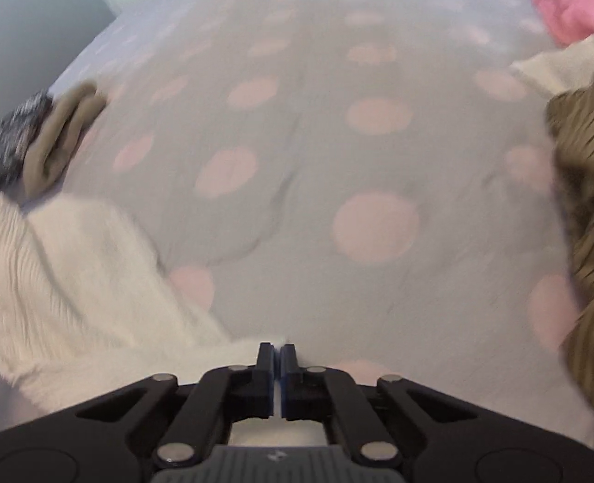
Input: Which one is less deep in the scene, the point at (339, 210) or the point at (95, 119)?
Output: The point at (339, 210) is nearer.
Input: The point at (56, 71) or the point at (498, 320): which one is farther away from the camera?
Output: The point at (56, 71) is the farther one.
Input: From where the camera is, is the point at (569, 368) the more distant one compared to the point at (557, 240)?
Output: no
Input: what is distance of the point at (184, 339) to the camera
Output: The point at (184, 339) sits about 9.6 inches away.
